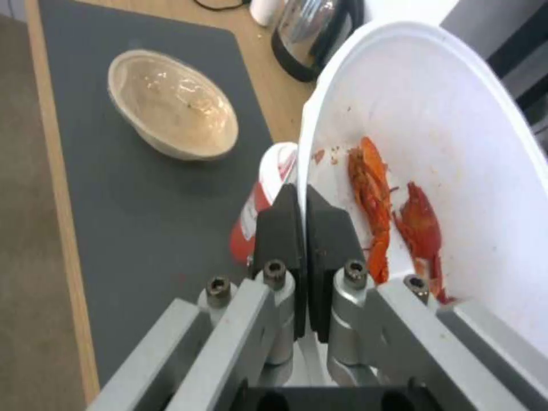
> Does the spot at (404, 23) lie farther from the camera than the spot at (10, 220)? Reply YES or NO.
NO
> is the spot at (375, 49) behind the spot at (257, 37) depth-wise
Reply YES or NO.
NO
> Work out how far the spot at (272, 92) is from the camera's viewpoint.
72 centimeters
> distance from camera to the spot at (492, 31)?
63 centimeters
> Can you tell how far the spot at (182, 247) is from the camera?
46 centimeters
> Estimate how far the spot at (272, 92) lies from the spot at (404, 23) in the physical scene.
57 centimeters
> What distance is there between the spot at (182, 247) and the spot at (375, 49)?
37 centimeters
